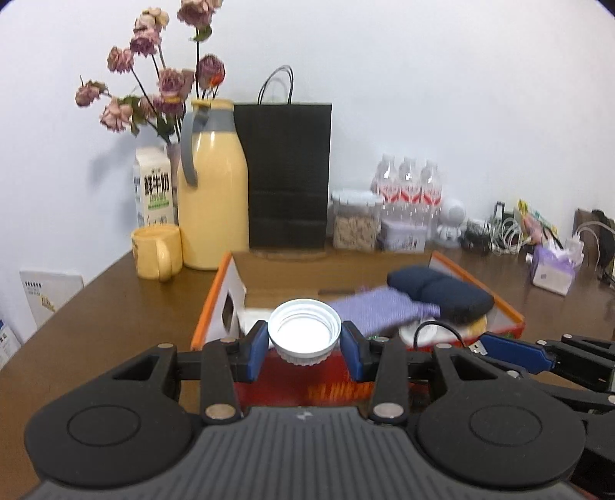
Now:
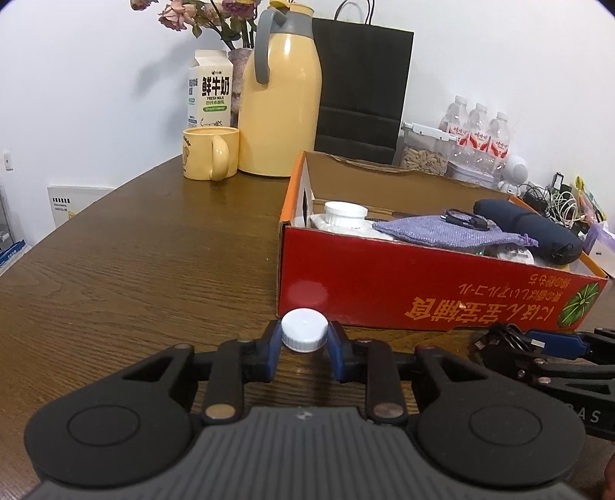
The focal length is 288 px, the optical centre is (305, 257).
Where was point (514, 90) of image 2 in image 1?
[442, 134]
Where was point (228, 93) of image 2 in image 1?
[169, 188]
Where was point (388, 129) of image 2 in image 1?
[317, 203]
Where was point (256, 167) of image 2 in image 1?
[198, 261]
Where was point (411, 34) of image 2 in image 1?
[329, 106]
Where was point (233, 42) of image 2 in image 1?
[170, 136]
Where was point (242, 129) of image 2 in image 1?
[182, 226]
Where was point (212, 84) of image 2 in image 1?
[153, 182]
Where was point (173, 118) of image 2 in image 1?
[126, 208]
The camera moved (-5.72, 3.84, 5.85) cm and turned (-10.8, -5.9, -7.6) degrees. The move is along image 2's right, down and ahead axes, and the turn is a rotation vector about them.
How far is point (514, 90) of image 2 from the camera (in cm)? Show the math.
Same point in image 1: (442, 134)
Lens distortion: too large to triangulate
Depth by eye ≈ 52.0 cm
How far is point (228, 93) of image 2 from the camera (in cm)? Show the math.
Same point in image 1: (169, 188)
Lens distortion: too large to triangulate
Depth by eye ≈ 49.4 cm
